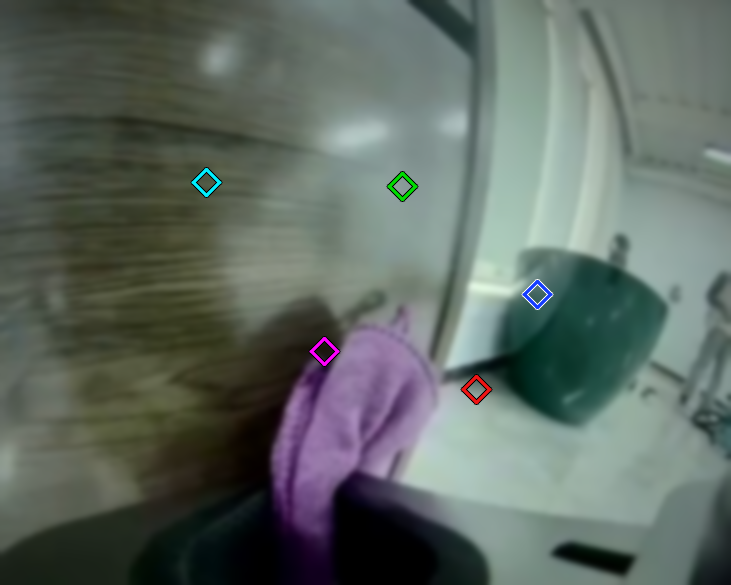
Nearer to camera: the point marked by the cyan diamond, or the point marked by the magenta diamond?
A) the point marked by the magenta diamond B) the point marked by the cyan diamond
B) the point marked by the cyan diamond
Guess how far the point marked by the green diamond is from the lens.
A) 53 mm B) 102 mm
B) 102 mm
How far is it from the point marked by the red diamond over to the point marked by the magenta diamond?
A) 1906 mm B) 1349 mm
B) 1349 mm
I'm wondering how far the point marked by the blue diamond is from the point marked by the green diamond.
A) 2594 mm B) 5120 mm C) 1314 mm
C) 1314 mm
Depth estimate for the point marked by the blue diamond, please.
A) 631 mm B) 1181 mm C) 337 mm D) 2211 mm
B) 1181 mm
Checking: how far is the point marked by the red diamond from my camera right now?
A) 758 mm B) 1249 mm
B) 1249 mm
